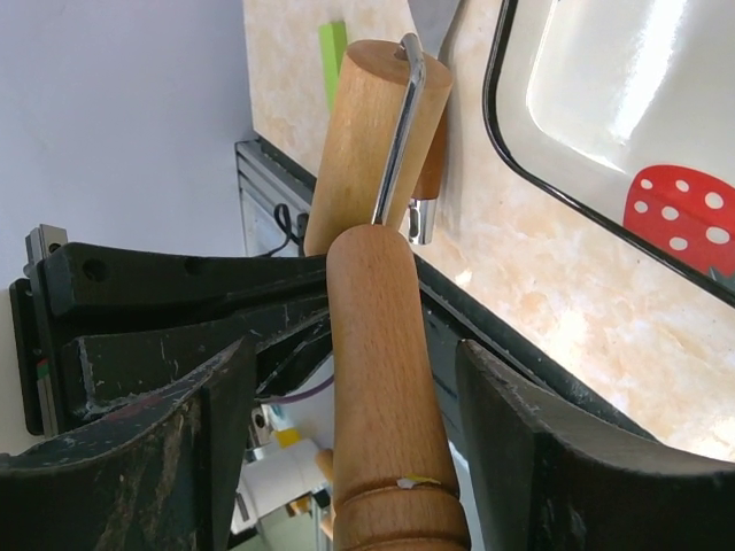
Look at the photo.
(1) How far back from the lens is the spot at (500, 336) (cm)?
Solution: 37.0 cm.
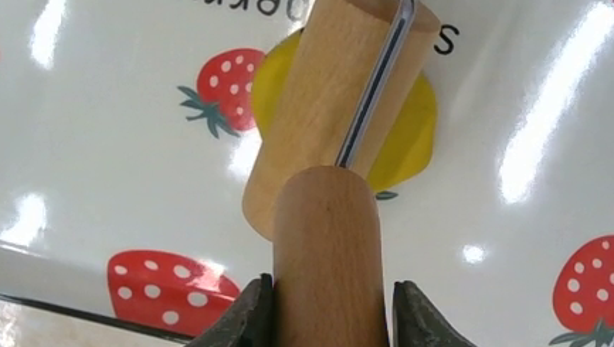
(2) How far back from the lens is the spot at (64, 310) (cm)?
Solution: 31.7 cm.
